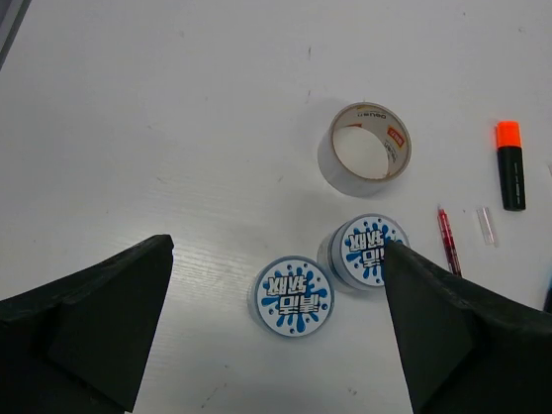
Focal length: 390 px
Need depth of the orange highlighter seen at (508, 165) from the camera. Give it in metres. 0.425 m.
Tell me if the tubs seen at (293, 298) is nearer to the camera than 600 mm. Yep.
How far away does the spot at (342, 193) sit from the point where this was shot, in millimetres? 402 mm.
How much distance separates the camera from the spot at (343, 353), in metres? 0.362 m.
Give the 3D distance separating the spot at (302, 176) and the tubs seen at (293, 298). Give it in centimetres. 14.3 cm.
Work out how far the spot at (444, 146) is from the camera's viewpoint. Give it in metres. 0.434 m.
